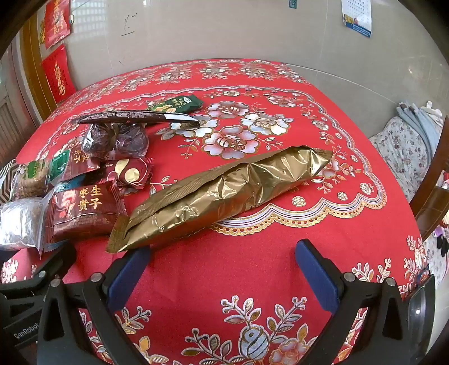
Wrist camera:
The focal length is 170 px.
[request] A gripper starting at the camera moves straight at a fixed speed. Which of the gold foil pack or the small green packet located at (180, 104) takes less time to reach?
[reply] the gold foil pack
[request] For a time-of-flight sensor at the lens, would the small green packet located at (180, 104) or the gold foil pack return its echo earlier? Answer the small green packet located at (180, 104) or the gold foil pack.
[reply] the gold foil pack
